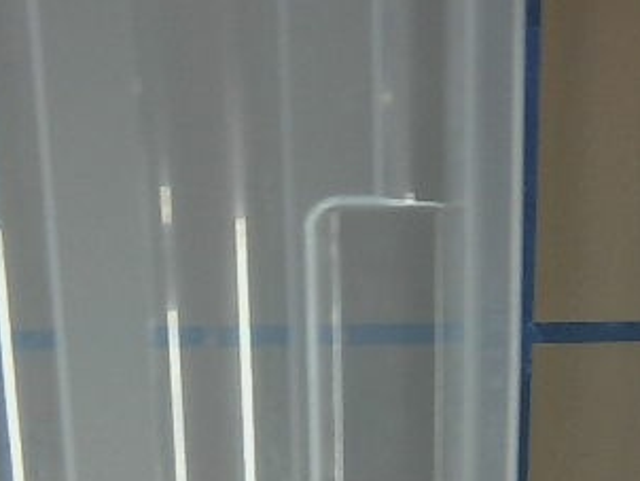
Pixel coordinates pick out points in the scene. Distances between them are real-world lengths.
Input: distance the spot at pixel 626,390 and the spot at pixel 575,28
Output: 17.0 cm
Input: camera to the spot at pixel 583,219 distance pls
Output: 45.4 cm
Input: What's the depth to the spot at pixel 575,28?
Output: 44.4 cm
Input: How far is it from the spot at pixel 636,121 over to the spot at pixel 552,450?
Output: 15.9 cm
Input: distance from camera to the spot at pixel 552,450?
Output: 46.6 cm
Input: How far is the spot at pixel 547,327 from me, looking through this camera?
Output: 45.9 cm
